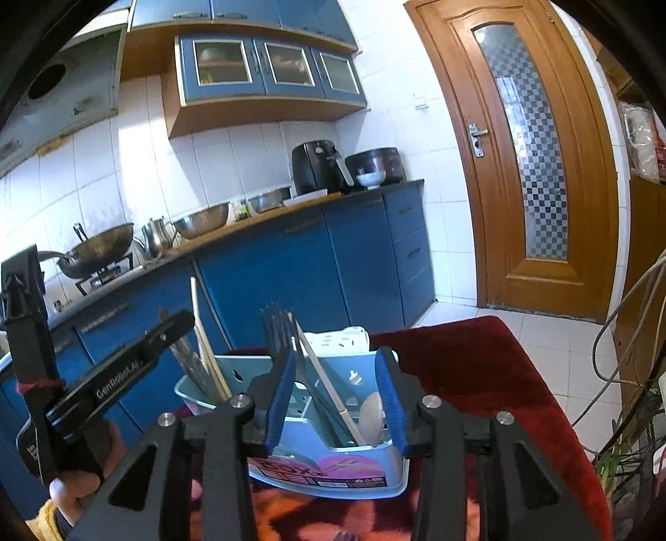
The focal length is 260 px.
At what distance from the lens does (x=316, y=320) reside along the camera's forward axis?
898 millimetres

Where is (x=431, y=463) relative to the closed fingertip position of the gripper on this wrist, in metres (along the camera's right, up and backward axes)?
(0.025, -0.011, 0.075)

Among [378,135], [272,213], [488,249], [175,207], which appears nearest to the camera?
[272,213]

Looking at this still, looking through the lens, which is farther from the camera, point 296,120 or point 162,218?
point 296,120

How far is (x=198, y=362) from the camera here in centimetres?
20.1

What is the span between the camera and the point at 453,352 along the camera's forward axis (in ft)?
1.140

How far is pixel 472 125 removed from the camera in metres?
0.956

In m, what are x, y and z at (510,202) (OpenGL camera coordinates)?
(0.892, 0.439, -1.016)

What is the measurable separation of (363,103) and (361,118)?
4.95 inches

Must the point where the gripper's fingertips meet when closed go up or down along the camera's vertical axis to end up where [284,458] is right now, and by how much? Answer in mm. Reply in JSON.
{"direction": "down", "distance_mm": 94}

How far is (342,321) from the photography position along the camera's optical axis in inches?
39.09

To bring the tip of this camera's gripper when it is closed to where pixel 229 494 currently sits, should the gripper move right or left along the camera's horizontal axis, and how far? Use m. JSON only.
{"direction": "left", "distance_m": 0.026}

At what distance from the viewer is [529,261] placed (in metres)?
1.056

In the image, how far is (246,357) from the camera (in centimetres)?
22.2

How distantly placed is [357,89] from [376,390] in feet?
5.389

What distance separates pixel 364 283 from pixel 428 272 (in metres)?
0.625

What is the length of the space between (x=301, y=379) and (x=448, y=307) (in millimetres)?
1520

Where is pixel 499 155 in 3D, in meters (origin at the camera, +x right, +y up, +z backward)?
(0.819, 0.662, -0.943)

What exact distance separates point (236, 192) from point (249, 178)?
0.339ft

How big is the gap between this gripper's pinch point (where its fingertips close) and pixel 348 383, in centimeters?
8.0

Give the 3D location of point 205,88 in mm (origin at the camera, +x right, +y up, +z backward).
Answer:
(-487, 762, -649)

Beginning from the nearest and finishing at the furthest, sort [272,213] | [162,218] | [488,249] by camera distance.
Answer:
[272,213]
[162,218]
[488,249]

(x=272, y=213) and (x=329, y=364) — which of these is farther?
(x=272, y=213)

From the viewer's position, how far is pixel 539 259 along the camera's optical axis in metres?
1.012

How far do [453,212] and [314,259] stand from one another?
35.68 inches

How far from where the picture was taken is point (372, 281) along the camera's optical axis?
3.615 feet

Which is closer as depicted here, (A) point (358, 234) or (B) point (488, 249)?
(A) point (358, 234)
